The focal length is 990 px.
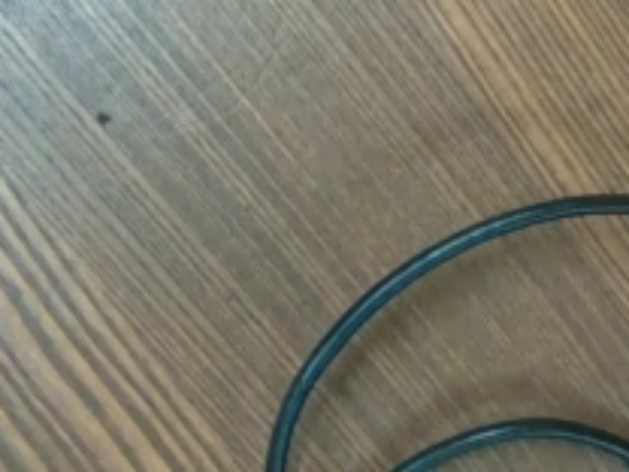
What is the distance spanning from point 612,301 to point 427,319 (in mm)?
56

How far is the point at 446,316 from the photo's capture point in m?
0.285

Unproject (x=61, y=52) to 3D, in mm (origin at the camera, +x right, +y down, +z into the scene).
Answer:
(-68, -50, 278)

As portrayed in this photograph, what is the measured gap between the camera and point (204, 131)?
281 mm

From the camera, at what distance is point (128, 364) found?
0.284 meters

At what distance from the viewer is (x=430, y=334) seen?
286mm

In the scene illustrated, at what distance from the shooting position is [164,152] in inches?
11.05

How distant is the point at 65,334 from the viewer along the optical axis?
28.3 centimetres

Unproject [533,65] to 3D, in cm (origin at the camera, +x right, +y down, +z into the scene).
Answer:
(6.4, -5.0, 28.1)

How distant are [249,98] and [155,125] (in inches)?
1.06

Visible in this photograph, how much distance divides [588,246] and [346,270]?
0.072m

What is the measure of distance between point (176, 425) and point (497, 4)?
15.1 cm

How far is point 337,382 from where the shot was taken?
0.938ft

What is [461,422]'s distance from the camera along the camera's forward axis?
288 millimetres

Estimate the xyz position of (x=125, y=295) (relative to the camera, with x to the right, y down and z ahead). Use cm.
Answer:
(-5.2, 1.6, 28.3)

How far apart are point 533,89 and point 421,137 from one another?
0.118 ft

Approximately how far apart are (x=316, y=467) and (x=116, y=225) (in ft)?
0.293

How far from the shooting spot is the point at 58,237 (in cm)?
28.2
